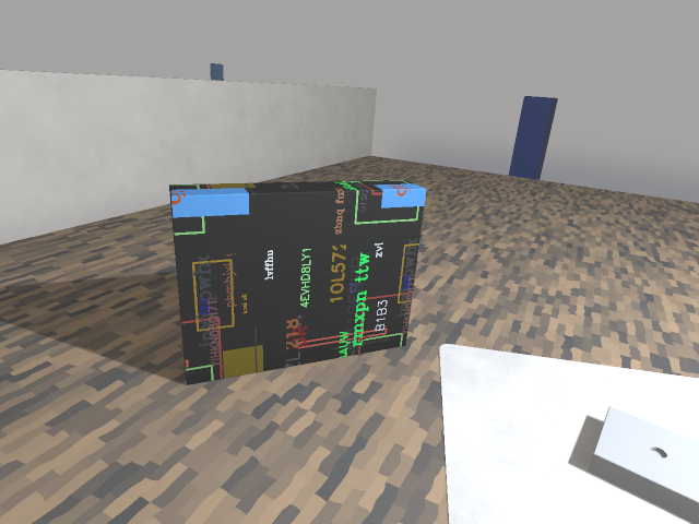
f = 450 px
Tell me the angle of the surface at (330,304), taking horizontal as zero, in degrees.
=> ~90°.
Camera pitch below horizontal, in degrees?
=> ~22°.
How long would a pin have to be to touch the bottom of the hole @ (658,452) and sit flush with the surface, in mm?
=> ~3 mm.
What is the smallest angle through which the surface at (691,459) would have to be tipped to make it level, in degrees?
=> ~0°.
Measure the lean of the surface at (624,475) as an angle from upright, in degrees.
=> ~1°.
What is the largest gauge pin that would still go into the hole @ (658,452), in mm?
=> ~10 mm.
